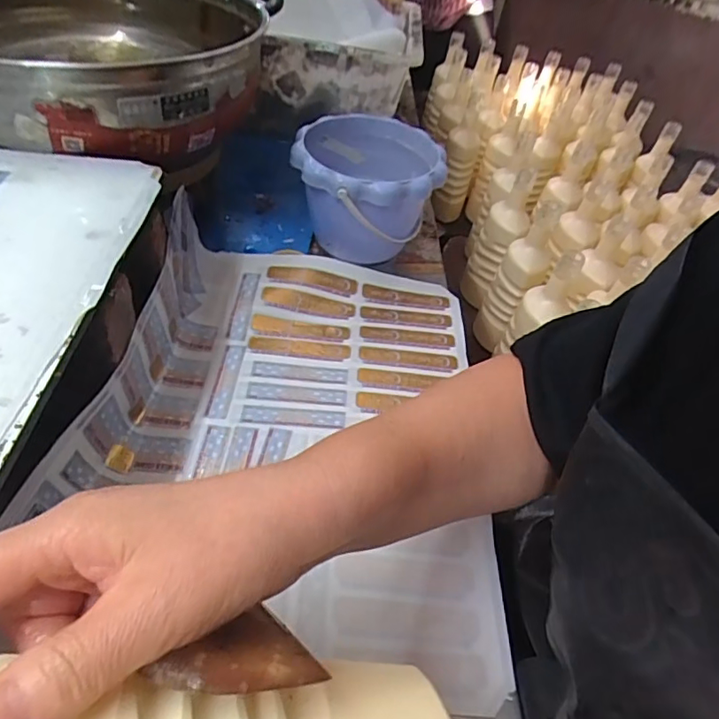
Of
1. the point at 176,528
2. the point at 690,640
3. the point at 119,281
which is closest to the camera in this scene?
the point at 176,528

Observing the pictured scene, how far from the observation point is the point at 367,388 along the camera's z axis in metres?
0.468

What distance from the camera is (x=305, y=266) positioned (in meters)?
0.545

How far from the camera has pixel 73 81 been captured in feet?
1.257

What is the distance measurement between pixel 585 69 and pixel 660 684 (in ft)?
4.992

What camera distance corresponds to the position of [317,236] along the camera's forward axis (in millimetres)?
597

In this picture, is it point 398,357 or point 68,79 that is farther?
point 398,357

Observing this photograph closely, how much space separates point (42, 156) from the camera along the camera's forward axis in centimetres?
41.5

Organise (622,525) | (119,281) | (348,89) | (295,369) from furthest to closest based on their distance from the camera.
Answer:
(348,89) > (295,369) > (119,281) > (622,525)

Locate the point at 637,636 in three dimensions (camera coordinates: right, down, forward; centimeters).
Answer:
(11.4, 11.3, 22.0)

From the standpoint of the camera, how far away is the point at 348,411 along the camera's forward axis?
0.448 m

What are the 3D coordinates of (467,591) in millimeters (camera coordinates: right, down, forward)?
(72, 155, 360)

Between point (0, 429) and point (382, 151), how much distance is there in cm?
46.5

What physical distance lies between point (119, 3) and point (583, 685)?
2.390 ft

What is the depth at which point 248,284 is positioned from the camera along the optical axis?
52.8cm

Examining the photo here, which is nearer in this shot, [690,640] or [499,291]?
[690,640]

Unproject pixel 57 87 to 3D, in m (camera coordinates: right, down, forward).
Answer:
(-0.215, -0.195, 0.384)

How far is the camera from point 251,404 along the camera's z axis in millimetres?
445

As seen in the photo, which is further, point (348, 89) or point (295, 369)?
point (348, 89)

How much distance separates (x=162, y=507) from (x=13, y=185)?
0.325 m

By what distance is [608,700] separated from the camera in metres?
0.228

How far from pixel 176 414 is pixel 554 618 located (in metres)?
0.303

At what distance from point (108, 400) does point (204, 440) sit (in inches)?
3.14
